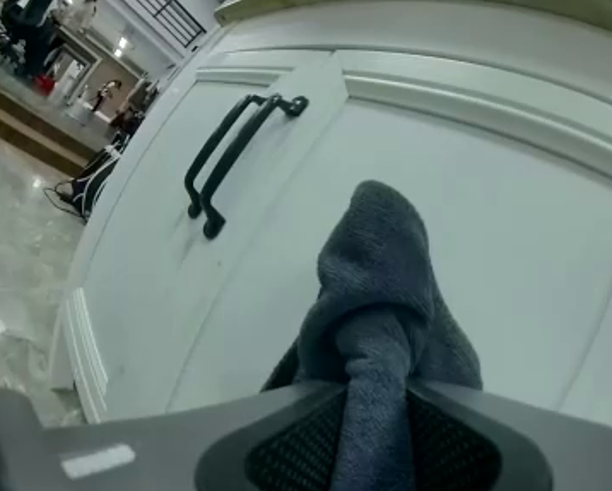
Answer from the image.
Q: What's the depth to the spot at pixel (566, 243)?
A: It's 2.8 inches away.
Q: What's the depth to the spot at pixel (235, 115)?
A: It's 7.5 inches away.
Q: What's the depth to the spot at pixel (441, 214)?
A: It's 4.2 inches away.
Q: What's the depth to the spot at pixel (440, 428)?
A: It's 2.5 inches away.
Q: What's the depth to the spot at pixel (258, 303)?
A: It's 5.8 inches away.
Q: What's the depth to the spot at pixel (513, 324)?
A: It's 3.0 inches away.
